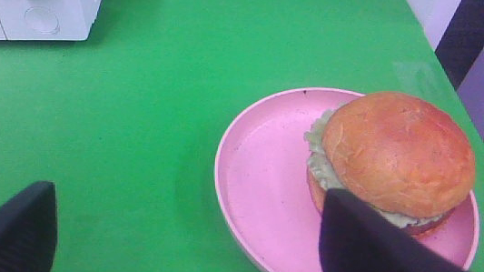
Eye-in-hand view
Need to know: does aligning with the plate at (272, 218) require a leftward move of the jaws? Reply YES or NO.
NO
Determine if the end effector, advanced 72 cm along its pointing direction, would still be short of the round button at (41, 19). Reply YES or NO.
NO
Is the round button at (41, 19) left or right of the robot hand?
left
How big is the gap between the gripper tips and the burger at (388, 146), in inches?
9.6
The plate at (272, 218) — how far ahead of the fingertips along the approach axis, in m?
0.221
